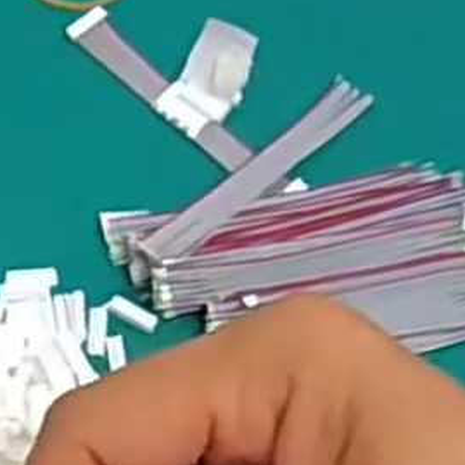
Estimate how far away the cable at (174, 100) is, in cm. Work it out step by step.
Opposite edges: (83, 13), (252, 156)
Physical span ≈ 6.5 cm
Apparent span = √((252 - 83)² + (156 - 13)²) = 221 px
Focal length ≈ 1230 px
Depth = focal length · physical span / apparent span = 1230 · 6.5 / 221 = 36.2 cm
